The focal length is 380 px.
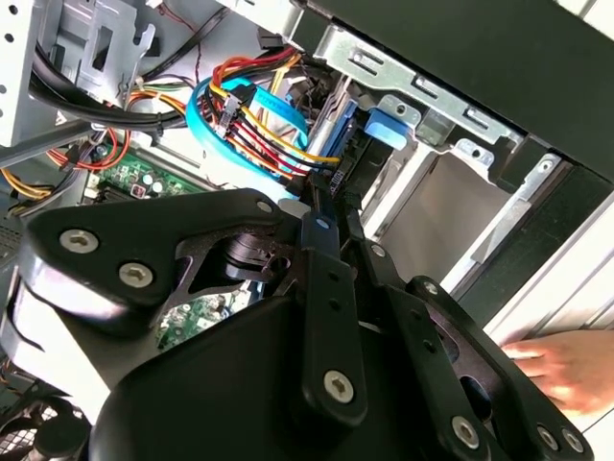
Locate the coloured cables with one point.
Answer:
(258, 126)

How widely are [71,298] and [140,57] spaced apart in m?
0.220

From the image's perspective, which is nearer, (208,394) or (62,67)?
(208,394)

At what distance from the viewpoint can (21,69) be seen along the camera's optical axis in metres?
0.145

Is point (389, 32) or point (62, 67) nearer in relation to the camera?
point (389, 32)

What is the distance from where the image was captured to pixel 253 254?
0.110 meters

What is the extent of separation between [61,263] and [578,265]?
415 millimetres

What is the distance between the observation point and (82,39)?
0.278 metres

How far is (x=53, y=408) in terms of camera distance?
1.109 feet

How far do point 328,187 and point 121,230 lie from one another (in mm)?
97

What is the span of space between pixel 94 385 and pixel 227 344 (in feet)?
0.075

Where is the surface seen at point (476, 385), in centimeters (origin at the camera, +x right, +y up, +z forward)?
(4.4, -4.0, 9.6)

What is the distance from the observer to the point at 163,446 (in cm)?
5.1

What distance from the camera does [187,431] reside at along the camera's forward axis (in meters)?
0.054

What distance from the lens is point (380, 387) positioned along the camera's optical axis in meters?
0.078

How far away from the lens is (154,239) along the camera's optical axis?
3.12 inches

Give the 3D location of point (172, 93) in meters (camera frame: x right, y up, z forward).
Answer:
(-0.102, 0.103, 0.288)

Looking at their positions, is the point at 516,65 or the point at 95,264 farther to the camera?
the point at 516,65
